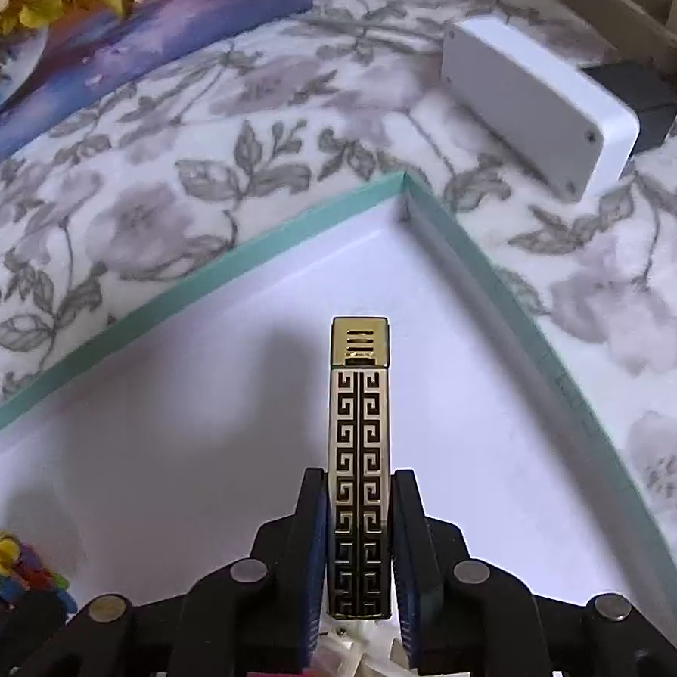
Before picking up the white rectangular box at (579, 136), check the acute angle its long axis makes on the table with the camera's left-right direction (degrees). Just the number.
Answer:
61
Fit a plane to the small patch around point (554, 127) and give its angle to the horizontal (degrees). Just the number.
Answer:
83
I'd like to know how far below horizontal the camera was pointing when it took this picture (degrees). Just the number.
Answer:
66
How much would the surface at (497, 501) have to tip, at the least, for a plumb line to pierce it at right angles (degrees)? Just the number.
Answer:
0
